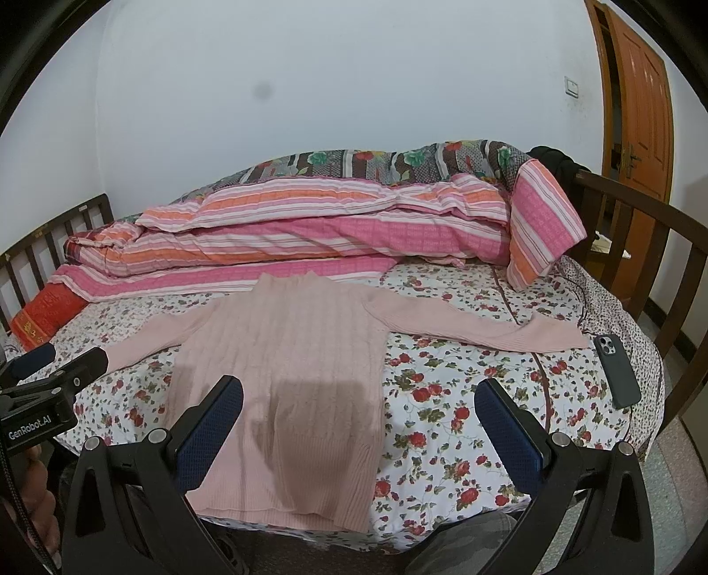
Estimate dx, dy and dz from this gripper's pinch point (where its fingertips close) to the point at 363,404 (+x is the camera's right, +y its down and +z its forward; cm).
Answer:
(0.4, 9.4, 19.8)

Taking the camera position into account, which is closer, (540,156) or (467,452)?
(467,452)

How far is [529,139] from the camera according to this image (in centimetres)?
77.7

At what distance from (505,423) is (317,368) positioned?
322mm

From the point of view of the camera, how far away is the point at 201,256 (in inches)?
25.87

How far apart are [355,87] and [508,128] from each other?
0.579 m

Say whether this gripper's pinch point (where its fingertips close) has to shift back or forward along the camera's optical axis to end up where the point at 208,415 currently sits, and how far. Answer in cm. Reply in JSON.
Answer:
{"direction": "back", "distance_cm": 5.2}

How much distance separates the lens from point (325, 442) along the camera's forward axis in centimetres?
29.2

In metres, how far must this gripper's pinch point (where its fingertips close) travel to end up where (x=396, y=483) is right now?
0.222

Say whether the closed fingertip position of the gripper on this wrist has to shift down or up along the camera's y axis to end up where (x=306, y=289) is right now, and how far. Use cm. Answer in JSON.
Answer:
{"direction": "up", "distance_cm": 6.3}

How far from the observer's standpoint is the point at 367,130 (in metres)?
0.744

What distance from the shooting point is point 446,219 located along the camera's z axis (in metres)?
0.613

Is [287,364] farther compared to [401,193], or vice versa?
[401,193]

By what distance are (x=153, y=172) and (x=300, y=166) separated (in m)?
0.752

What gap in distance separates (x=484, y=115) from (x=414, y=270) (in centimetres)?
67.6

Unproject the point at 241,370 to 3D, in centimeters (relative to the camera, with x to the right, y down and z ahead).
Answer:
(-18.1, 10.6, 38.2)

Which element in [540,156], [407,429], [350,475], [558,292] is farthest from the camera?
[540,156]

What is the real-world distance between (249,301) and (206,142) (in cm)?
71.8

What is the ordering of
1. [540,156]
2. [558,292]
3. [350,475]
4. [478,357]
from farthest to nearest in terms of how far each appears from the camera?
[540,156] → [558,292] → [478,357] → [350,475]

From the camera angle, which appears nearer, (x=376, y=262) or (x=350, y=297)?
(x=350, y=297)

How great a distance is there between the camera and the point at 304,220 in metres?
0.624

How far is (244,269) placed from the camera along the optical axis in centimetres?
67.2

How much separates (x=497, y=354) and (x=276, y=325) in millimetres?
384

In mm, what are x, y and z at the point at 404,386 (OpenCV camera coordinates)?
(60, 113, 346)

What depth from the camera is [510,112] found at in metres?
0.725

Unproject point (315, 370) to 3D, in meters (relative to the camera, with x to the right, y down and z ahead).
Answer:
(-0.061, 0.098, 0.373)

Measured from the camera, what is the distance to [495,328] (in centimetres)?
43.5
